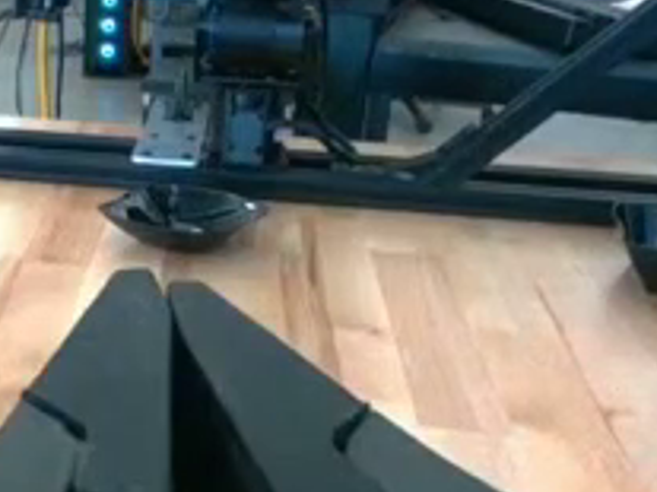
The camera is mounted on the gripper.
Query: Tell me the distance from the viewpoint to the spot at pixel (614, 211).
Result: 55.1 cm
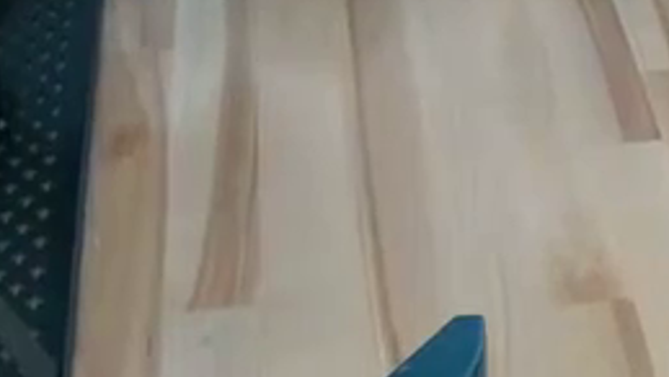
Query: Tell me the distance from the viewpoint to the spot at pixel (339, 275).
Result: 40.8 cm
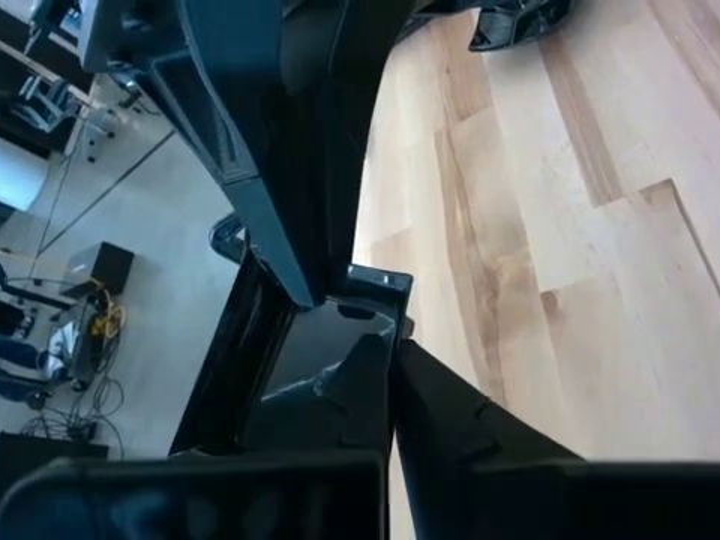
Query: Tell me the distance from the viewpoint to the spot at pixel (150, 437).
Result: 220.6 cm
